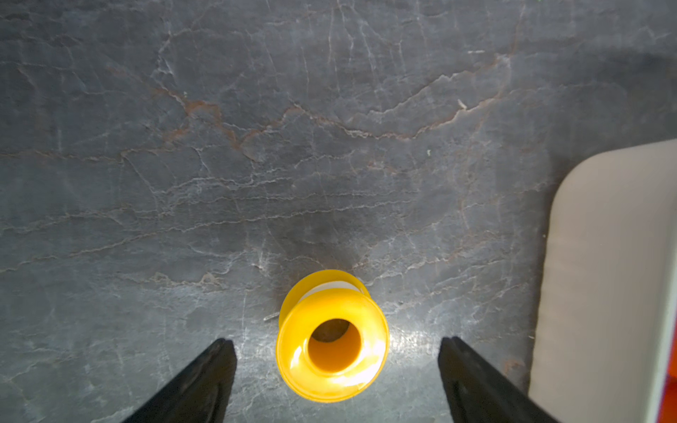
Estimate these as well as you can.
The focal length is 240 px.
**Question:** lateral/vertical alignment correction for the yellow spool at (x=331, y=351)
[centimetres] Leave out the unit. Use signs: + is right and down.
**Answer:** [-0.3, 3.6]

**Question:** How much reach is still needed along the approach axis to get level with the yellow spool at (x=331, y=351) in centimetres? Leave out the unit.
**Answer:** 2.3

